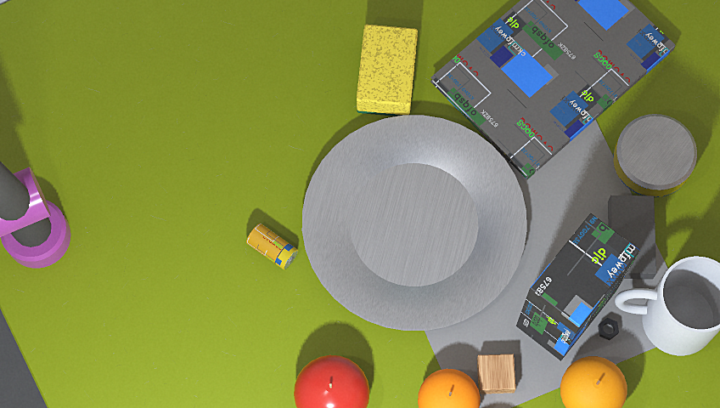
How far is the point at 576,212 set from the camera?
67.32 inches

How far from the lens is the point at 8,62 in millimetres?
1770

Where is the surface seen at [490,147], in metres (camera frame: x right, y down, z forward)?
(0.140, -0.060, 1.715)

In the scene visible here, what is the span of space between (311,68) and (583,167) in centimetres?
31.7

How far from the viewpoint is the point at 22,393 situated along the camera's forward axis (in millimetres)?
2475

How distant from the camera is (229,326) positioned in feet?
5.508

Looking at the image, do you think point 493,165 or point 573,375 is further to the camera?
point 493,165

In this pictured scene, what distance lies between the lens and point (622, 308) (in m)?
1.636

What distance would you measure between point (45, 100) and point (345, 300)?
1.320 ft

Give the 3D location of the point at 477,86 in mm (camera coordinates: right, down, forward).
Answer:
(128, -128, 1739)

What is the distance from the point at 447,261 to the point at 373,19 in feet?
0.951

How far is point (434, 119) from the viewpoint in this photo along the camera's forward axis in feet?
5.660

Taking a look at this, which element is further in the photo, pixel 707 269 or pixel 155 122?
pixel 155 122

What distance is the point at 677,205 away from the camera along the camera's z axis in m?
1.712

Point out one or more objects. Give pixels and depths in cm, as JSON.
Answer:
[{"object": "block", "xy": [496, 373], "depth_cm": 163.5}, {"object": "box", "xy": [576, 286], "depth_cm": 151.6}]

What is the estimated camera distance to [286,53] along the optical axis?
176.9cm

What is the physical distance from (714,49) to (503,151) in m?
0.265
